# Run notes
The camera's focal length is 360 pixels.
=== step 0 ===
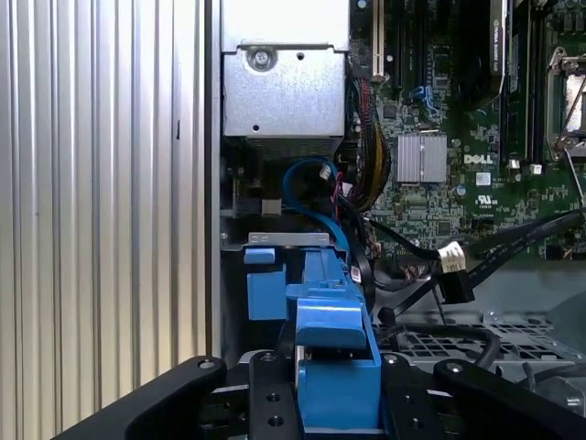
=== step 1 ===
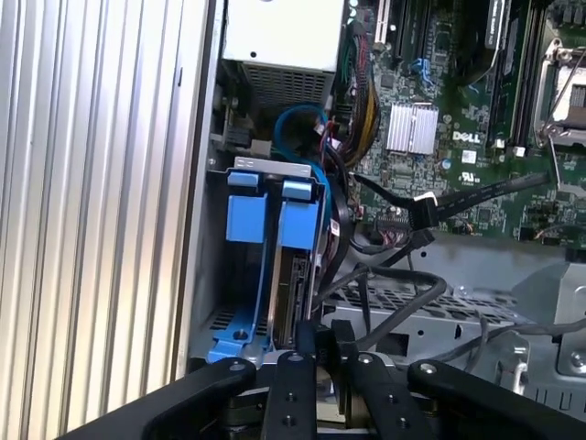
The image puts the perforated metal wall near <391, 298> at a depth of 0.32 metres.
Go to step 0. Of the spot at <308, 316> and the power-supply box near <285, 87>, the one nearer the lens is the spot at <308, 316>.
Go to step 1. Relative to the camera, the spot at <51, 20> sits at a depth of 0.35 metres.
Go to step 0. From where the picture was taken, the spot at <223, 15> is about 0.18 metres away.
